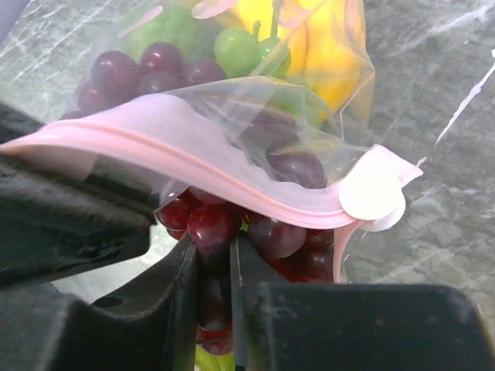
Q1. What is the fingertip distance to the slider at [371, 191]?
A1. My estimate: 0.067 m.

